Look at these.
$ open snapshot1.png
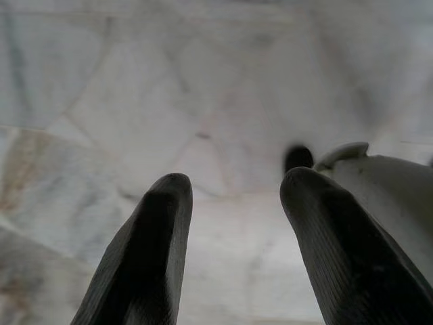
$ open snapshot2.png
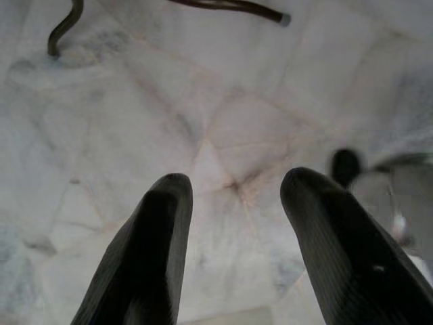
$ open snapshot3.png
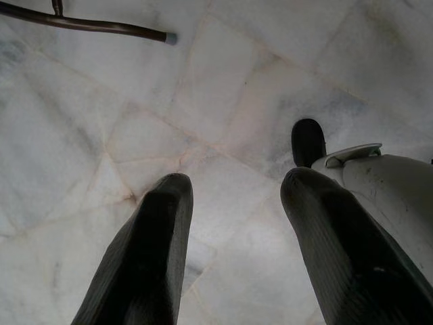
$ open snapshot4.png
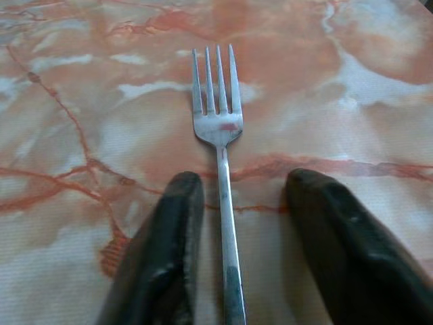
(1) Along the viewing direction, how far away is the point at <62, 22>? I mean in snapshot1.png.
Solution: Its depth is about 800 mm.
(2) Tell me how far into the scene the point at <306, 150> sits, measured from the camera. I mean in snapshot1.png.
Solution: Looks like 622 mm.
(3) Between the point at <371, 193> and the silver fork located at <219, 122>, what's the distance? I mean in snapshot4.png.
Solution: Approximately 70 mm.
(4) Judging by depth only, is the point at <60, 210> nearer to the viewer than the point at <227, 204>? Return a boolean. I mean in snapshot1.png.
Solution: false
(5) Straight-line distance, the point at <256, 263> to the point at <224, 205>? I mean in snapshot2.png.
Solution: roughly 166 mm
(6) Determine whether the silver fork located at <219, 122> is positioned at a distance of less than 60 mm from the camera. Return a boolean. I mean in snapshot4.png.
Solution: false
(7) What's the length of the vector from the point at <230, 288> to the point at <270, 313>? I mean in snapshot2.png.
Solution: About 117 mm.
